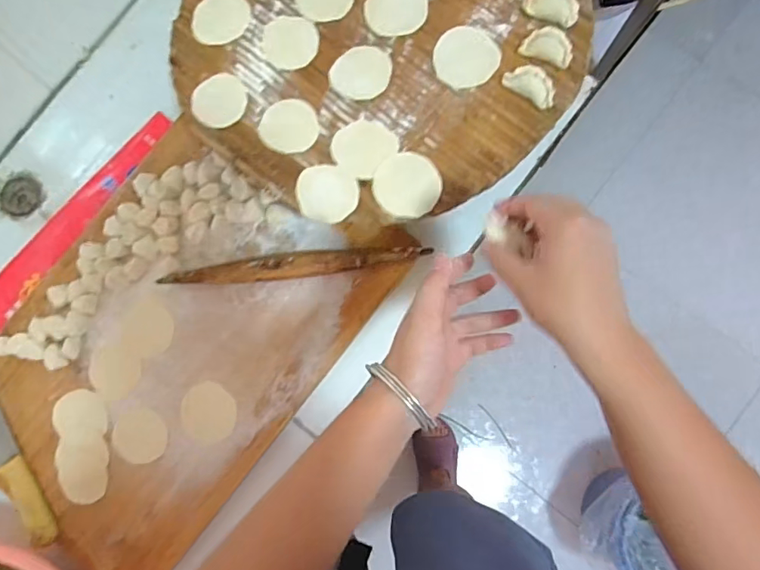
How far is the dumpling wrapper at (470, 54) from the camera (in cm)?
55.0
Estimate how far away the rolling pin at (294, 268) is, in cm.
62.1
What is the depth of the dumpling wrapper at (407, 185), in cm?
53.3
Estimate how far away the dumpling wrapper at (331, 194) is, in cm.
53.9
